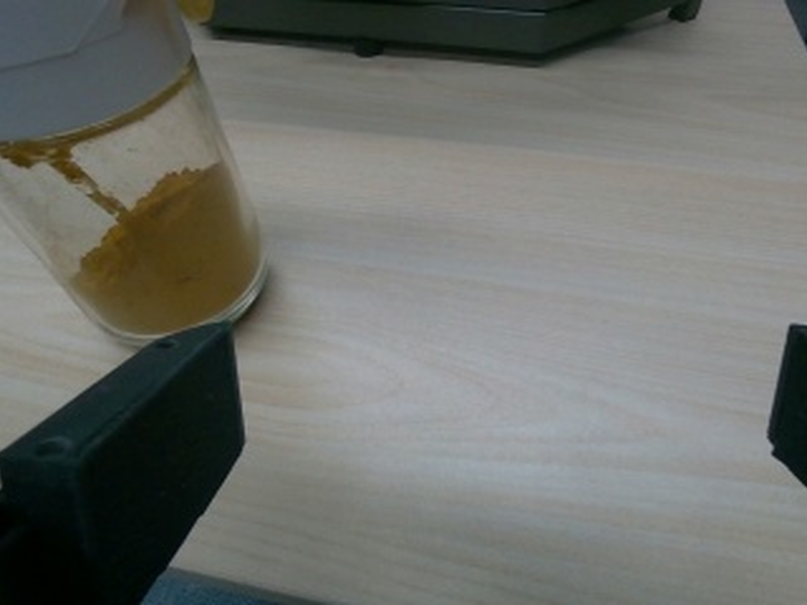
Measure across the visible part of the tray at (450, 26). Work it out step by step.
Real size ≈ 22.3 cm
Edges: (213, 30), (614, 30)
Apparent size = 614 - 213 = 401 px
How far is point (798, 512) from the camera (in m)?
0.13
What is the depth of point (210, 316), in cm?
15.1
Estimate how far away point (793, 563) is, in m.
0.12
